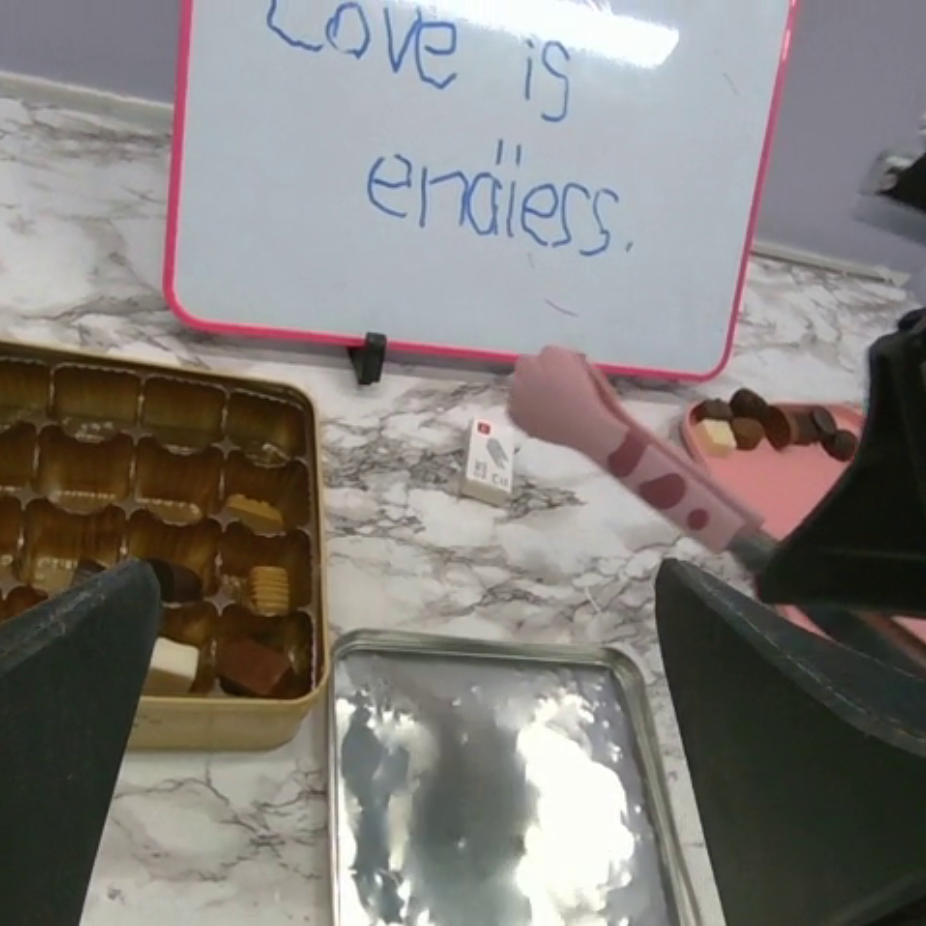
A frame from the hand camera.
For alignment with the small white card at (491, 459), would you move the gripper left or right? Right
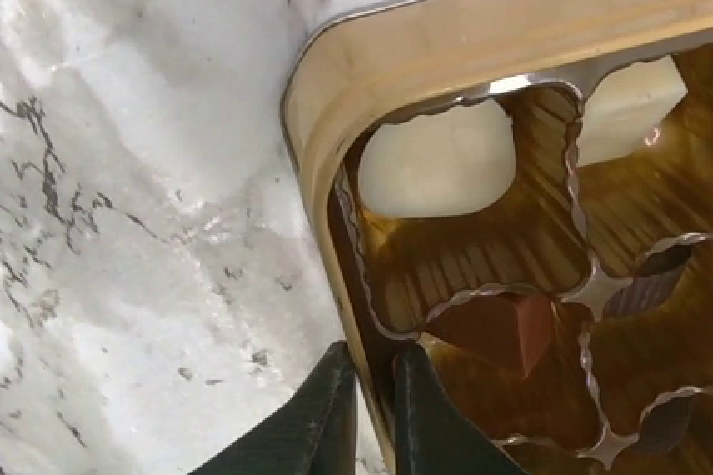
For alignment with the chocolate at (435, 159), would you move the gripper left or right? Right
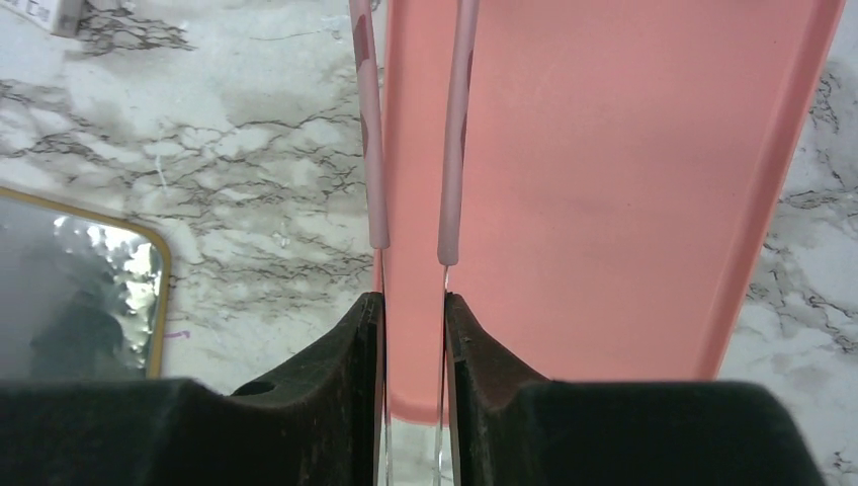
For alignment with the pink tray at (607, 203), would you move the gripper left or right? Right
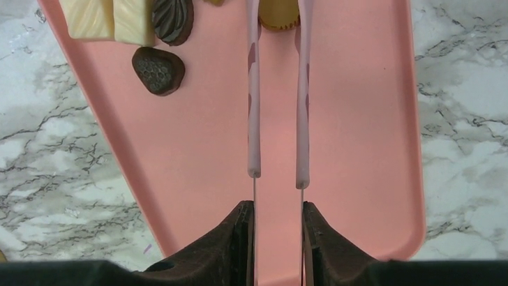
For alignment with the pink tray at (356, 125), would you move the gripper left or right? Right
